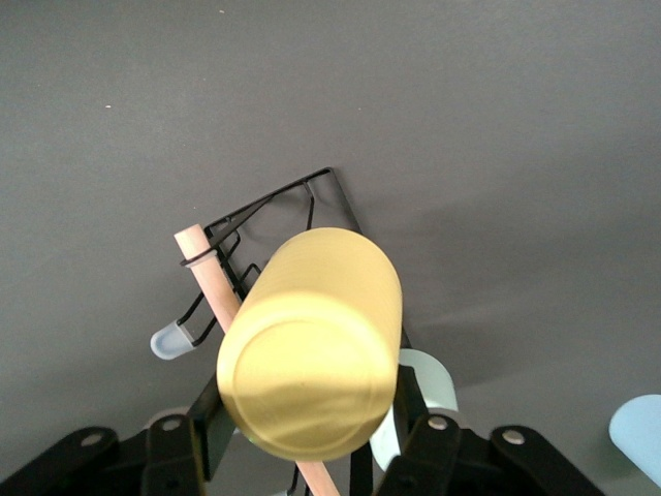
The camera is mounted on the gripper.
Please tell me the depth of the light blue cup @ 637,440 as seen from the camera. Answer in inches.
=> 15.3
What's the minimum gripper opening that fits around the yellow cup @ 310,351 (inches)?
=> 2.3
